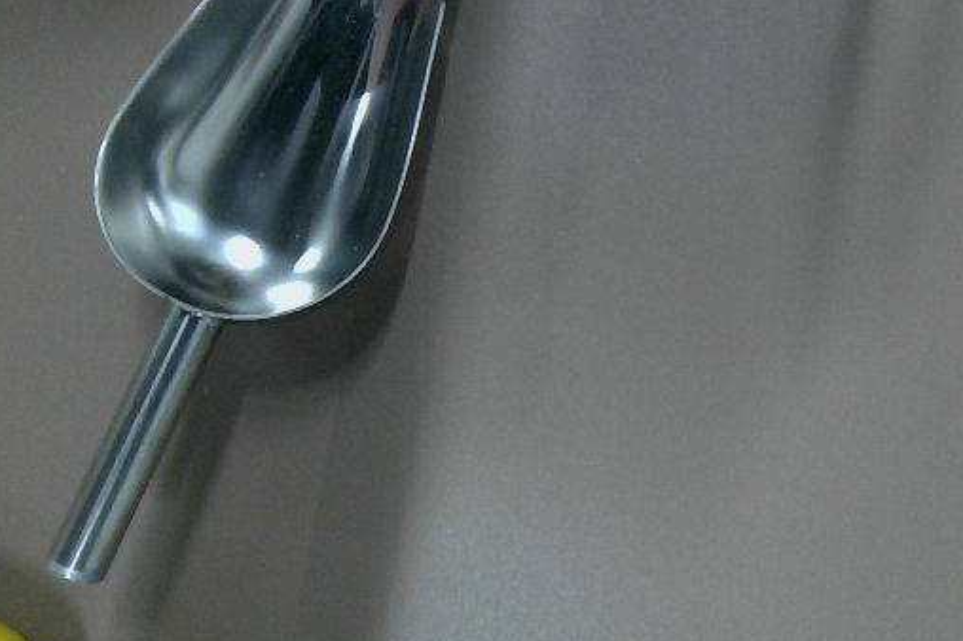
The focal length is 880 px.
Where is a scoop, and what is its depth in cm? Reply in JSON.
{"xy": [264, 112], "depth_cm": 30.2}
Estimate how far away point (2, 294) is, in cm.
33.2
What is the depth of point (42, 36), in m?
0.329
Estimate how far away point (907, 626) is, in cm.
34.3
